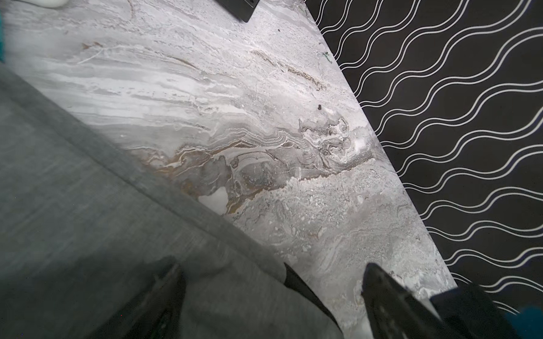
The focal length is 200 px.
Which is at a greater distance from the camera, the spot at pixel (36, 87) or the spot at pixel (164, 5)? the spot at pixel (164, 5)
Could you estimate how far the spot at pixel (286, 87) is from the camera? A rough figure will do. 21 centimeters
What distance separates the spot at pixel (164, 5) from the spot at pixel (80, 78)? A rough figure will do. 9 centimeters
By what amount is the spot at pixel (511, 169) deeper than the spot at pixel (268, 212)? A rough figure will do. 9 centimeters
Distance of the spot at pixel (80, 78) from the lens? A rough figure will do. 11 centimeters
